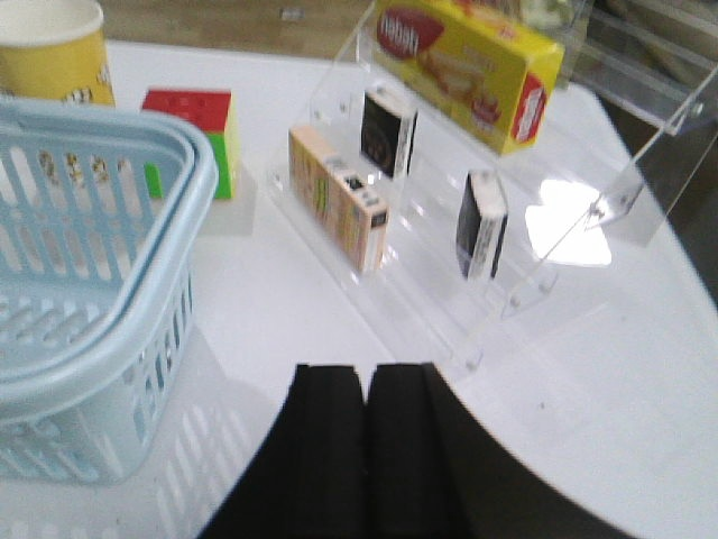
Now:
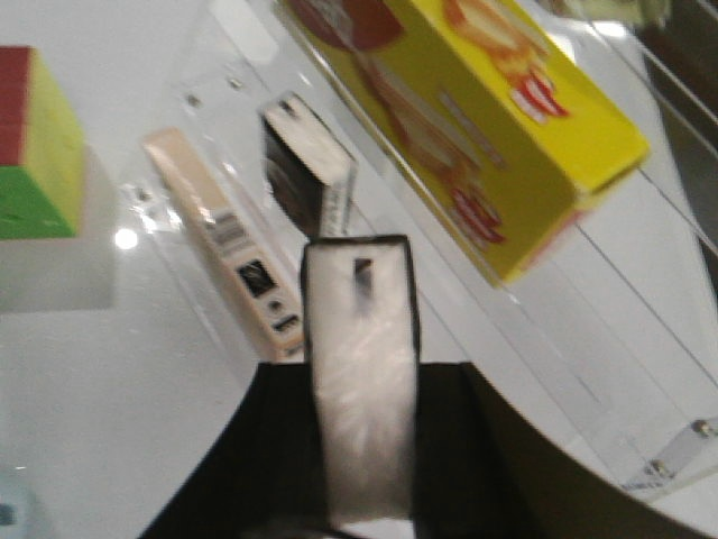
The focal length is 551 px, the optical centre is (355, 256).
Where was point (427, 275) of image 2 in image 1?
hidden
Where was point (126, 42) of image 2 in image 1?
[264, 114]
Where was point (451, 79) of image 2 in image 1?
[467, 35]
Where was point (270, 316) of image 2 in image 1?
[363, 199]
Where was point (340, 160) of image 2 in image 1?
[409, 107]
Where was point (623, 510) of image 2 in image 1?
on the gripper
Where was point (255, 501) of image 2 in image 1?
on the gripper
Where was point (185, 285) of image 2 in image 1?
[299, 230]
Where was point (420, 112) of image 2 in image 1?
[452, 65]
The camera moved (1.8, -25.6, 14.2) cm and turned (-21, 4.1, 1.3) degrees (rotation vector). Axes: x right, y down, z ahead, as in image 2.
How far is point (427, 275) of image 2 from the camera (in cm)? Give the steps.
In image 1: hidden, so can't triangulate
Estimated depth ≈ 42.8 cm
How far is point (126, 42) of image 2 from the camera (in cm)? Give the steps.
In image 1: (264, 114)
Lens distortion: small
Corrected for the turn = (264, 114) rotated by (21, -4.1, -1.3) degrees = (195, -138)
Shift in y = -138 − 42 = -180 px
Pixels from centre = -138 − 256 = -394 px
Depth = (focal length × move down − pixels from centre × move ahead) / shift = (551 × (-25.6) − (-394) × 14.2) / (-180) = (-14105.6 − (-5594.8)) / (-180) = -8510.8 / (-180) = 47.3 cm
